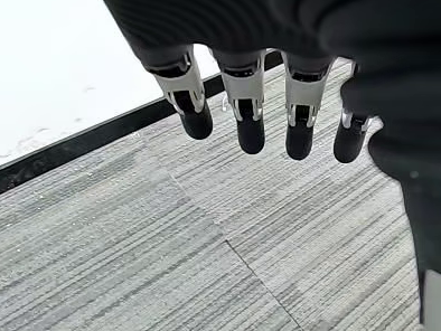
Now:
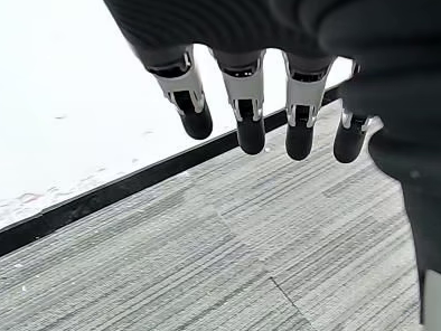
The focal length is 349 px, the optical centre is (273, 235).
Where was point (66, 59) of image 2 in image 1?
out of view
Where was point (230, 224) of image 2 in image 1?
[184, 187]
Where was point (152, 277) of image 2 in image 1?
[103, 243]
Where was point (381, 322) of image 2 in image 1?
[332, 281]
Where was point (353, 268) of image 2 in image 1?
[308, 230]
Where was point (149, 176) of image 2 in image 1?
[96, 136]
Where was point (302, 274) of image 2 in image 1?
[258, 237]
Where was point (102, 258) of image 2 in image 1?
[49, 224]
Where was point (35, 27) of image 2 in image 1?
out of view
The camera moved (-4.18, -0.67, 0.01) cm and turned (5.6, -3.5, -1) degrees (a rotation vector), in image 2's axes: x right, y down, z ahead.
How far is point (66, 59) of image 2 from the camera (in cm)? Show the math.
Same point in image 1: out of view, so can't triangulate
Depth by eye ≈ 51.6 cm
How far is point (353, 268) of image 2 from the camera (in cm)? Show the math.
Same point in image 1: (308, 230)
Lens distortion: small
Corrected for the turn = (308, 230) rotated by (-5.6, 3.5, 1) degrees = (330, 265)
Disparity in x = 330 - 353 = -23 px
Pixels from centre = 330 - 273 = 57 px
Depth = (focal length × move right - pixels from centre × move ahead) / disparity = (349 × (-4.18) - 57 × 0.01) / (-23) = (-1458.82 - 0.57) / (-23) = -1459.39 / (-23) = 63.5 cm
